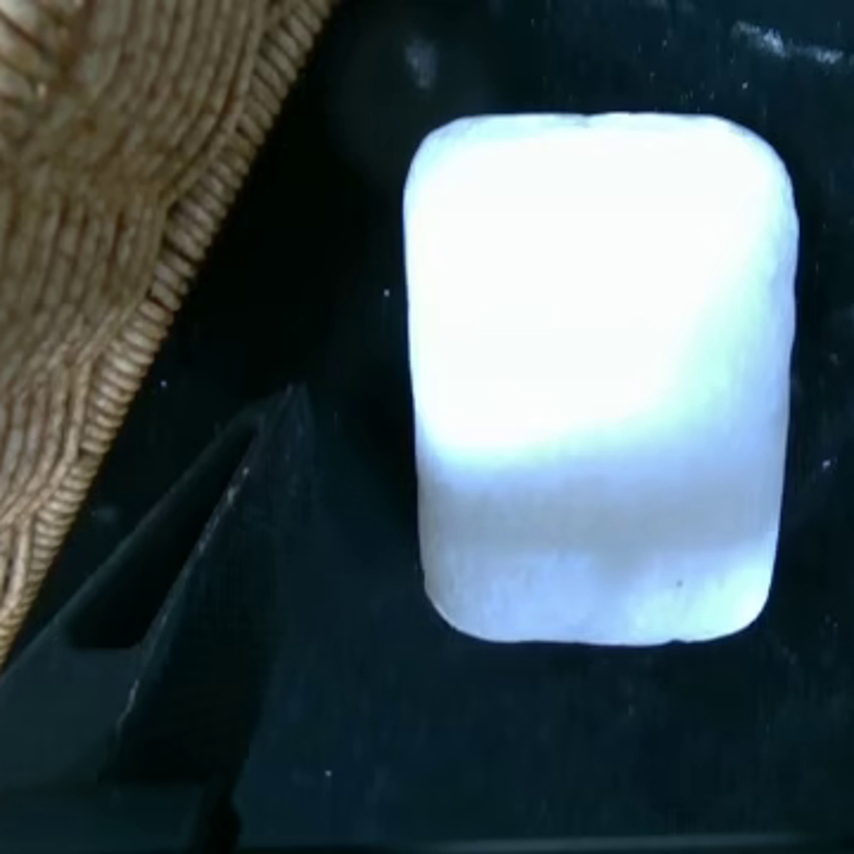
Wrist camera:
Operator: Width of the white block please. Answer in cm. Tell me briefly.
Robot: Maybe 5.8 centimeters.
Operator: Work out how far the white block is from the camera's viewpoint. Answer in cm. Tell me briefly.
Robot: The camera is 11.6 centimeters from the white block.
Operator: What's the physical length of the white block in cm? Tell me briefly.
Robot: That's around 8.3 centimeters.
